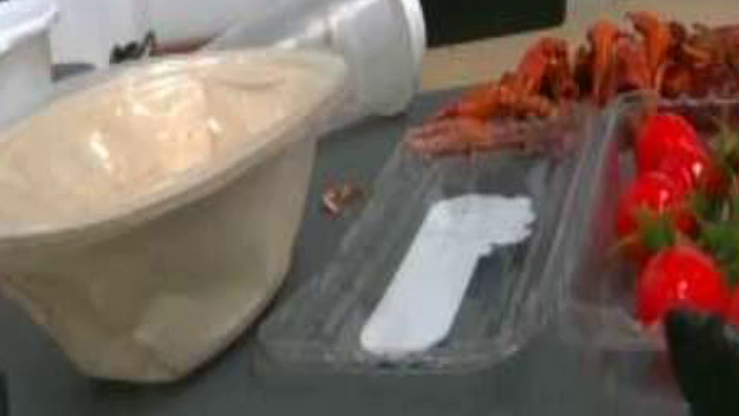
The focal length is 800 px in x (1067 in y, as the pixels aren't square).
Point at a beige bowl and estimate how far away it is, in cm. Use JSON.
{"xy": [132, 209], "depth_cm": 23.2}
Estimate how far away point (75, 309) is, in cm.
26.7
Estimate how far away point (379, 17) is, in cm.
48.2
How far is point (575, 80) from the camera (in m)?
0.450
